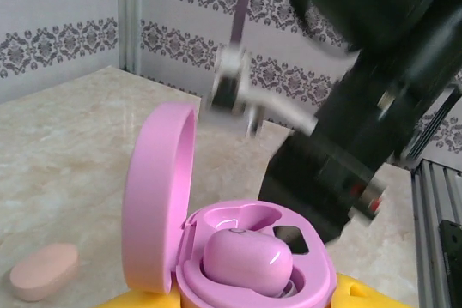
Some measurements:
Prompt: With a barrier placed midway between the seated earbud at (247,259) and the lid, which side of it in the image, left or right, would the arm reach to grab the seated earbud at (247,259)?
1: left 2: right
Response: 2

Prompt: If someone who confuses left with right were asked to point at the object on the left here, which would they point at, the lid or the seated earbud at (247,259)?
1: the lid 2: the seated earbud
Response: 2

